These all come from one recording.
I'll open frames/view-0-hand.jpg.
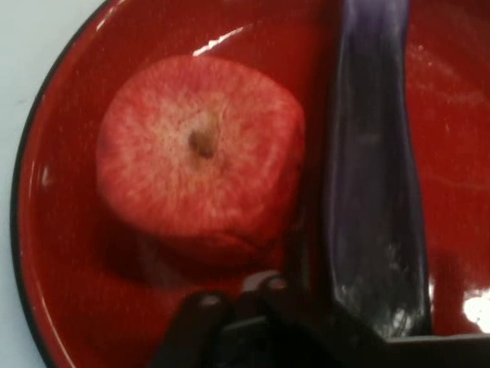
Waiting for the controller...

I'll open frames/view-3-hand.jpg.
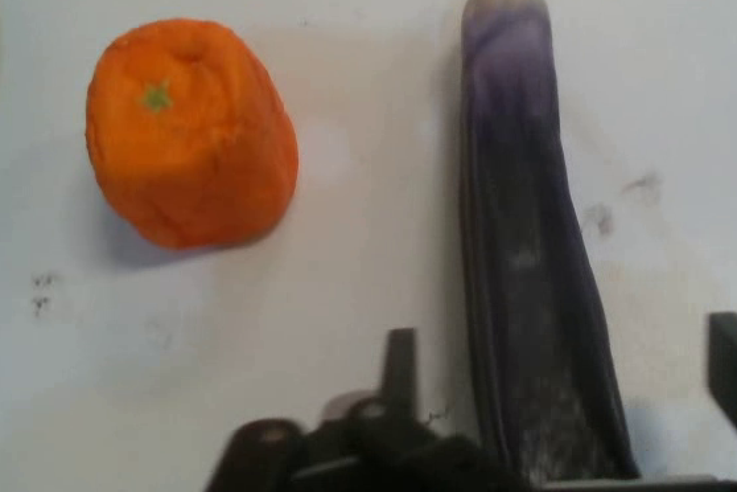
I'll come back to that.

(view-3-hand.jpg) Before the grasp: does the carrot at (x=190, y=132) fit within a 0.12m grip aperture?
Yes

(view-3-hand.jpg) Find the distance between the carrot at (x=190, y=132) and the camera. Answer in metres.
Close to 0.220m.

